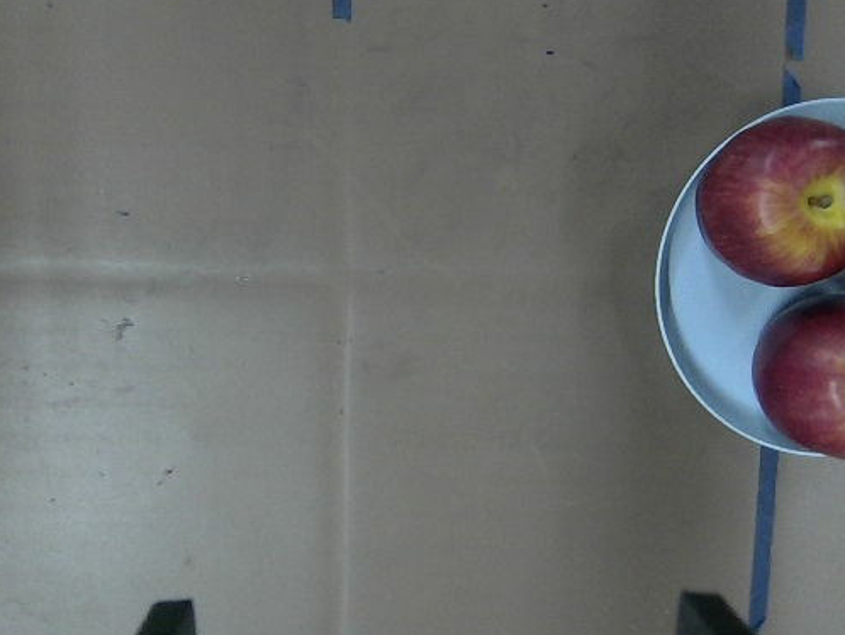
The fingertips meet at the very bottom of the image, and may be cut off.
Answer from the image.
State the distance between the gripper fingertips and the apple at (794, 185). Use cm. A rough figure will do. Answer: 28
